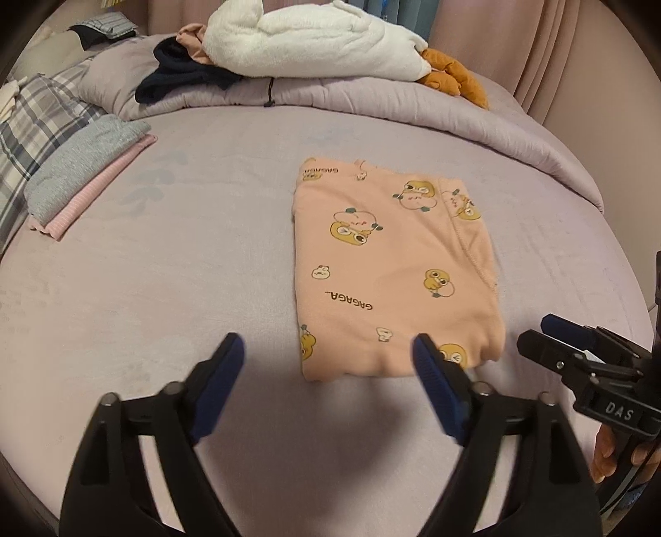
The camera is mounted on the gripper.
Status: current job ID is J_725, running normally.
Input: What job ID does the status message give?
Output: The job ID is J_725.
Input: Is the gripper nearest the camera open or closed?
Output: It is open.
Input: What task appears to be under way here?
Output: Clothes seem to be getting folded on a bed.
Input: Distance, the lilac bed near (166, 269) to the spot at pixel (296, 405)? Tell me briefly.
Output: Somewhere around 16.5 cm.
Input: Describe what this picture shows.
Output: A black gripper with two blue-padded fingers is over a pale bed with a folded peach patterned cloth, other folded fabrics, a white plush-looking item and a second gripper held by a hand at the right.
